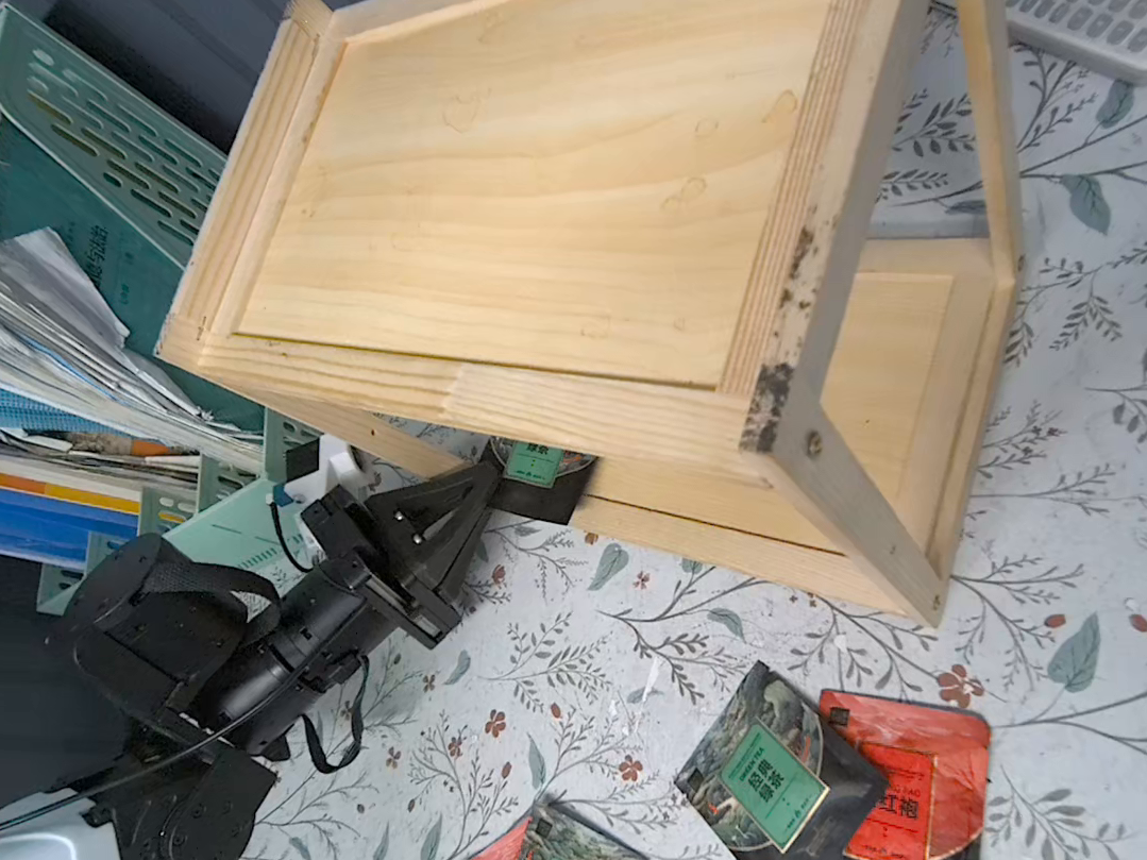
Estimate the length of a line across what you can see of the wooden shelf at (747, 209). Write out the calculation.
Real size ~ 37.2 cm
Edges: (261, 78), (1018, 282)
Apparent size = sqrt((1018 - 261)**2 + (282 - 78)**2) = 784 px
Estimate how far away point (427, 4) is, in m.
0.311
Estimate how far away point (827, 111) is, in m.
0.172
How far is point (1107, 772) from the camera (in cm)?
29.8
